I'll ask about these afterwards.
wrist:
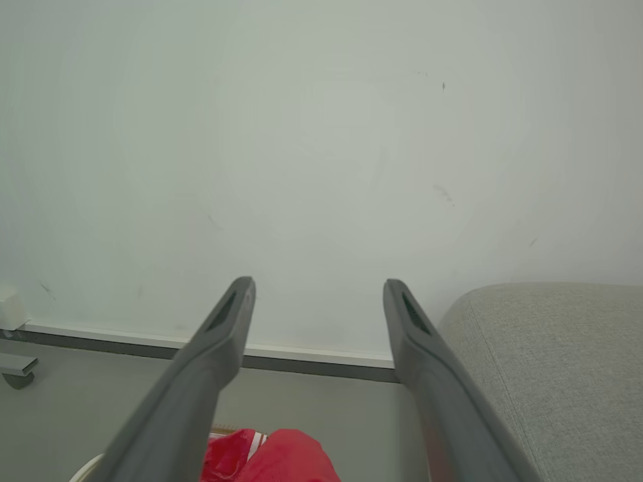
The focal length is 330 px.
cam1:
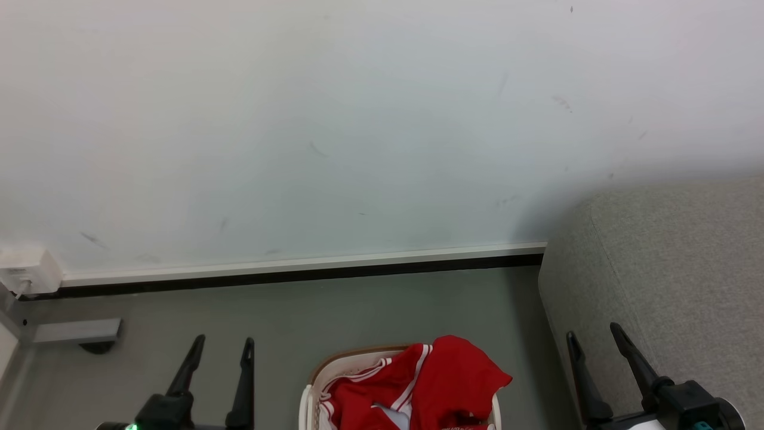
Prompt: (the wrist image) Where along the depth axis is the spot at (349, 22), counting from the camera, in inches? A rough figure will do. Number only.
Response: 19

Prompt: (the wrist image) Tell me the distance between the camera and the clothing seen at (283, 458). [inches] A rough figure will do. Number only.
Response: 16

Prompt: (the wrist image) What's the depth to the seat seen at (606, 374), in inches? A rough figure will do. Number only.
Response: 11

